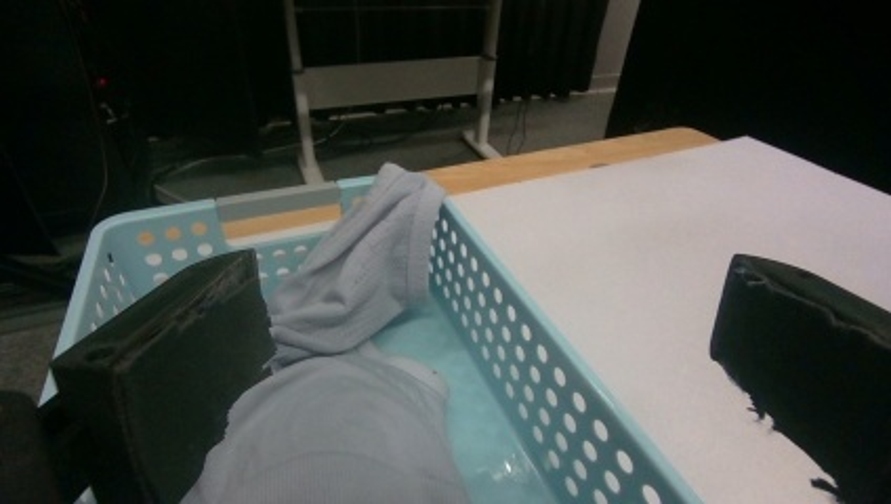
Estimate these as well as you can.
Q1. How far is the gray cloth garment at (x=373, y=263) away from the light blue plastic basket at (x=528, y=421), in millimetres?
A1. 123 millimeters

